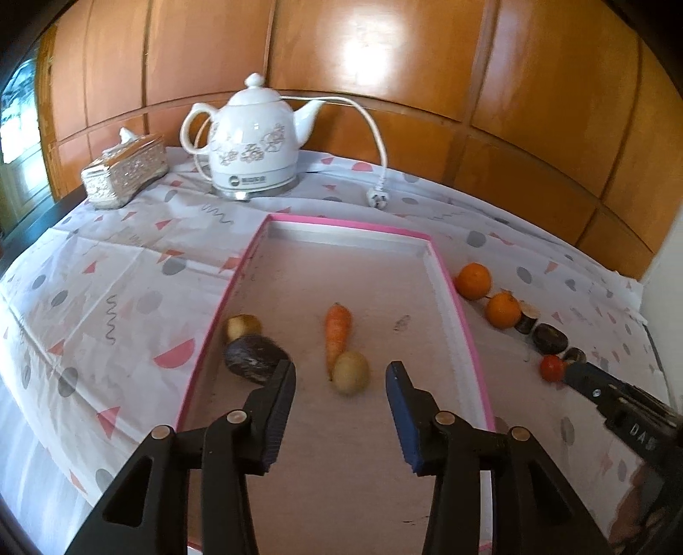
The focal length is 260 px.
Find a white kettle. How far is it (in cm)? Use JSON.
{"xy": [257, 135], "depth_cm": 30.0}
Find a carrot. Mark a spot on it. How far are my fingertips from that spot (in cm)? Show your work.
Where the fingertips would meet: pixel (338, 366), depth ≈ 13.1 cm
Carrot: pixel (337, 320), depth ≈ 19.4 cm
Forward = object depth − fingertip depth = 19.4 − 13.1 = 6.3 cm
Right of the fingertips ≈ 0.0 cm
Down from the fingertips ≈ -1.8 cm
Distance = √(forward² + right² + down²) = √(6.3² + 0.0² + (-1.8)²) = 6.6 cm
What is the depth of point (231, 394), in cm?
15.9
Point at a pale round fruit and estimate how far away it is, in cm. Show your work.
Position in the image: (352, 369)
Edge pixels: (349, 395), (352, 351)
Size in pixels = √((352 − 349)² + (395 − 351)²) = 44 px
Real size ≈ 3.0 cm
Distance = focal length × real size ÷ size in pixels = 260 × 3.0 ÷ 44 = 17.7 cm
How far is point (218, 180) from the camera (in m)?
0.347
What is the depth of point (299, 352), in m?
0.191
